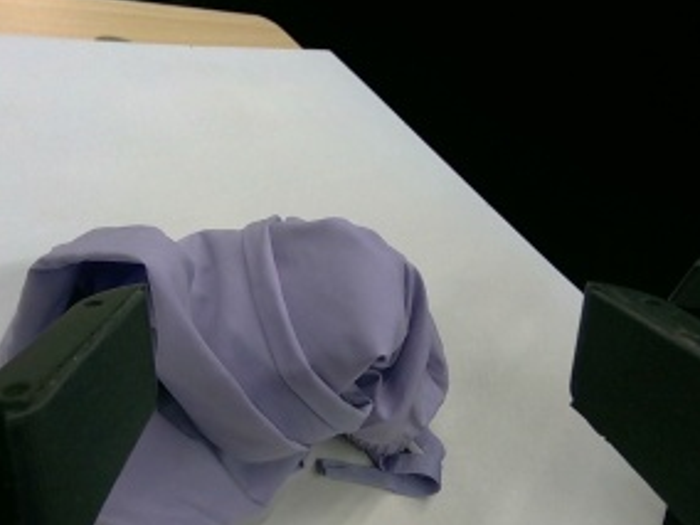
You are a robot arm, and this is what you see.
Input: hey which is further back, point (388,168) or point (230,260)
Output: Point (388,168).
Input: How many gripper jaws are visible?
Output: There are two gripper jaws, one on each side.
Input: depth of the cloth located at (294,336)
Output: 174 mm.
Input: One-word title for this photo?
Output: Fabric
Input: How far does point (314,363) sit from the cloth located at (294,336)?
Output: 11 mm.
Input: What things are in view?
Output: A crumpled purple cloth, a white tabletop, a light wooden surface and two dark gripper jaws.
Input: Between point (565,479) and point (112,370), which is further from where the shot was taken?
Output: Point (565,479).
